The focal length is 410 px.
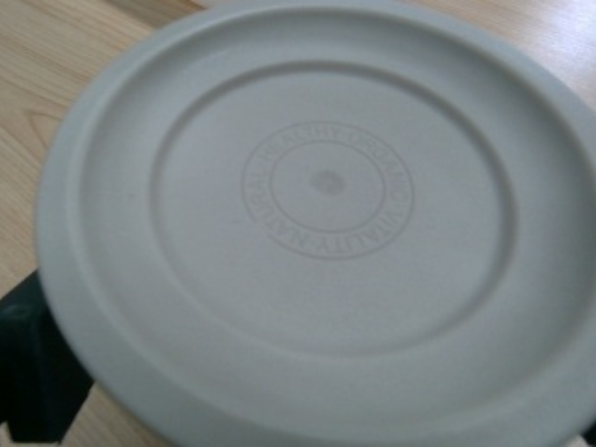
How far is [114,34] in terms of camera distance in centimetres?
20.8

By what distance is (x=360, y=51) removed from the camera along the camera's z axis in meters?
0.094

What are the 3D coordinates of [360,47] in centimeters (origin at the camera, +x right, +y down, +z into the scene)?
(1.4, -4.0, 9.4)

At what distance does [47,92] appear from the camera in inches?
7.17

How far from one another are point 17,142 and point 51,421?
147mm

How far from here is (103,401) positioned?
115 mm

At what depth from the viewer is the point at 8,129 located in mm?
169

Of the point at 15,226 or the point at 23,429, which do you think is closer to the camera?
the point at 23,429

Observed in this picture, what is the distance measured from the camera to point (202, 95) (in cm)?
8.5

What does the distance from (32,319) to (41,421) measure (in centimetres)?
1.8

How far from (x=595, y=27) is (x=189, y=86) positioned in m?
0.243

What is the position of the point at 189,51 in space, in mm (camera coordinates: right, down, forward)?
(-24, -37, 86)

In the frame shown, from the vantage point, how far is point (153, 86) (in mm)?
82

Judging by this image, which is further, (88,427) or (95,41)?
(95,41)

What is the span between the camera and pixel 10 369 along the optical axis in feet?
0.196

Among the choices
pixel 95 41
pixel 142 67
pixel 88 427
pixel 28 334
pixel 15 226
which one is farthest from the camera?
pixel 95 41
